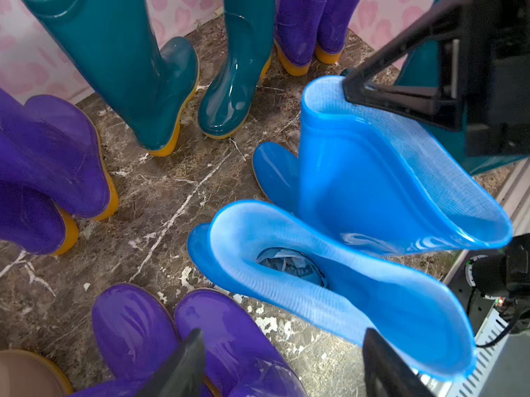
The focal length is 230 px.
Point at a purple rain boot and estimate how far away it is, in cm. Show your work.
Position in the image: (254, 368)
Edges: (209, 378), (271, 345)
Span in the image = √((271 − 209)² + (378 − 345)²) = 70 px
True span ≈ 8.8 cm
Depth = focal length × true span ÷ span in the image = 230 × 8.8 ÷ 70 = 28.9 cm
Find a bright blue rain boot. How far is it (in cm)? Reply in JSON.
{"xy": [374, 184], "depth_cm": 19.5}
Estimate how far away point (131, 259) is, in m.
0.379
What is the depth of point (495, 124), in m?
0.119
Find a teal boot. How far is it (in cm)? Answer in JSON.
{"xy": [145, 80], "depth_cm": 31.1}
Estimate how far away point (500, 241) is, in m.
0.153
